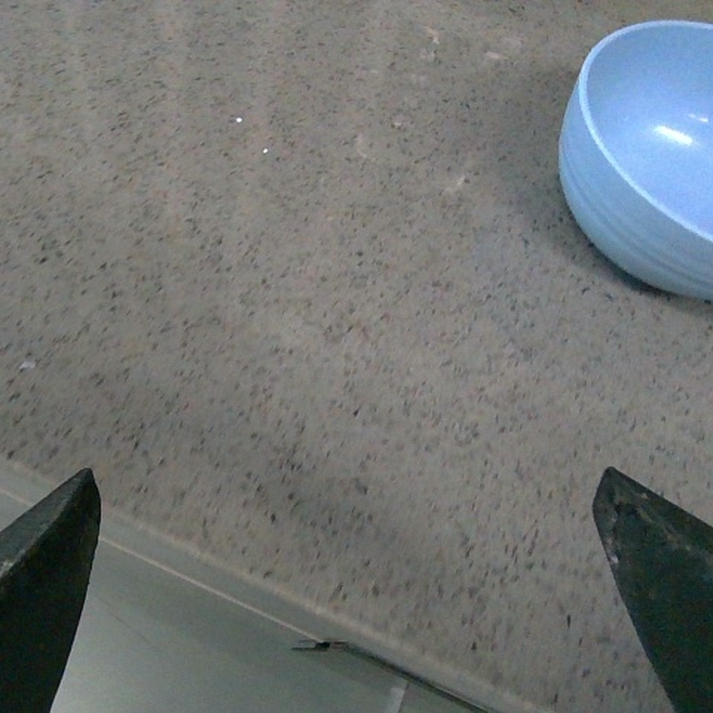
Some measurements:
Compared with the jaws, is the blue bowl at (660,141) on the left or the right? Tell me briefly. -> The blue bowl? right.
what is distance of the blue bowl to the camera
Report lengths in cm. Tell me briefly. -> Looks like 29.3cm.
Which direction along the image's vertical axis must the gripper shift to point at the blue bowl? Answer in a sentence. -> Shift up, then it points at the blue bowl.
